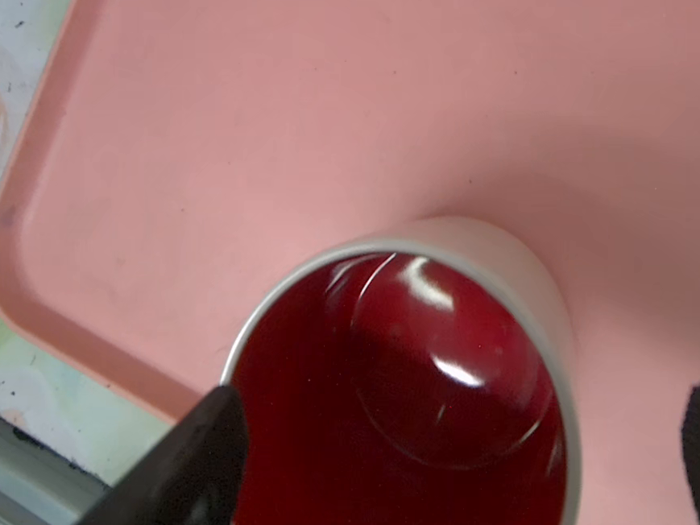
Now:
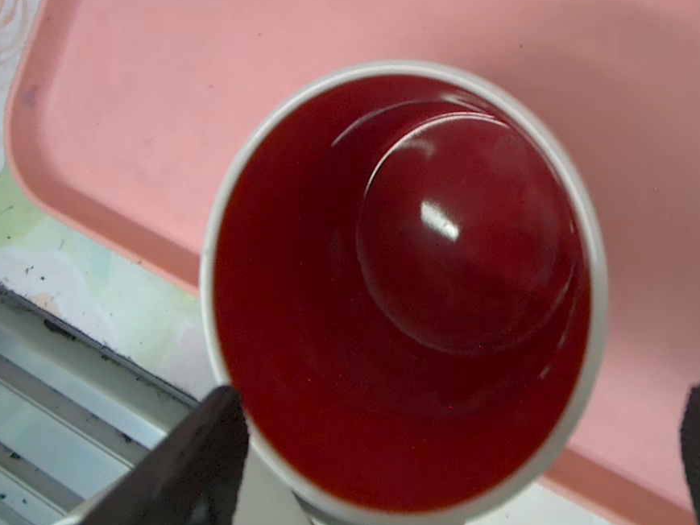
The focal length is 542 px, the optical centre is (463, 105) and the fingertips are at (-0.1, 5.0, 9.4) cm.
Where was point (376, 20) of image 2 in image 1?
[338, 152]
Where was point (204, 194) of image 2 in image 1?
[175, 315]
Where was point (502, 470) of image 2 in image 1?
out of view
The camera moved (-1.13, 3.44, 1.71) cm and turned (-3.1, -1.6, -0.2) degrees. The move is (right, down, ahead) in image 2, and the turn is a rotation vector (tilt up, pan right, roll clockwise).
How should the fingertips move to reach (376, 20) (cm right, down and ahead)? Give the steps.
Match in image 1: (338, 152)
Lens distortion: small, but non-square pixels can throw off triangulation
Depth by eye ≈ 19.6 cm
Right of the camera ≈ -3.1 cm
Down from the camera ≈ -2.9 cm
From the fingertips = (right, down, depth) - fingertips = (-3.1, -2.9, 19.6) - (-0.1, 5.0, 9.4) = (-3.0, -7.9, 10.2) cm
Between the fingers? no
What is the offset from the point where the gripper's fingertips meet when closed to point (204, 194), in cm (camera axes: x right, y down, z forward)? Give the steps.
Match in image 1: (175, 315)
Lens distortion: small, but non-square pixels can throw off triangulation
Depth by eye ≈ 20.7 cm
Right of the camera ≈ -9.9 cm
Down from the camera ≈ 3.2 cm
From the fingertips = (right, down, depth) - fingertips = (-9.9, 3.2, 20.7) - (-0.1, 5.0, 9.4) = (-9.8, -1.8, 11.3) cm
Between the fingers? no
